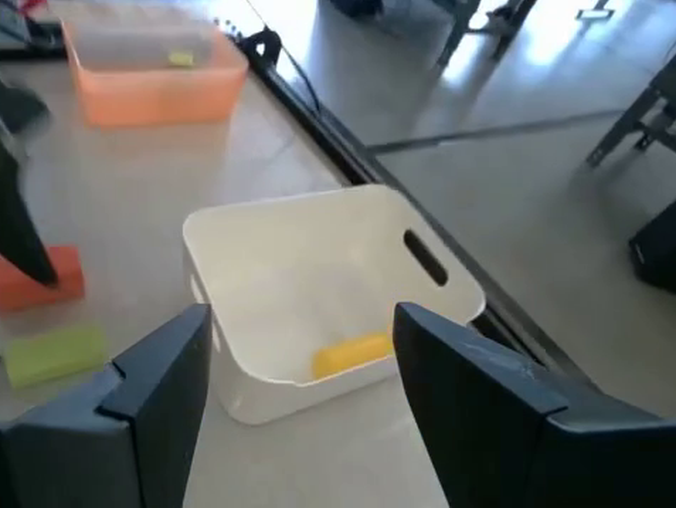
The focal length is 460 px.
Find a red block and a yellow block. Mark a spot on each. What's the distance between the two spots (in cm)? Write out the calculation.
Red block: at (16, 293), depth ≈ 32.1 cm
Yellow block: at (54, 354), depth ≈ 29.6 cm
Gap across the image ≈ 5.3 cm
Depth gap = 32.1 - 29.6 = 2.5 cm
Straight-line distance = sqrt(gap across the image^2 + depth gap^2) = sqrt(5.3^2 + 2.5^2) = 5.9 cm
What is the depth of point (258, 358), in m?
0.339
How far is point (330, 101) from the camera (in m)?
2.295
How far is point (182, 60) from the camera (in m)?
0.569
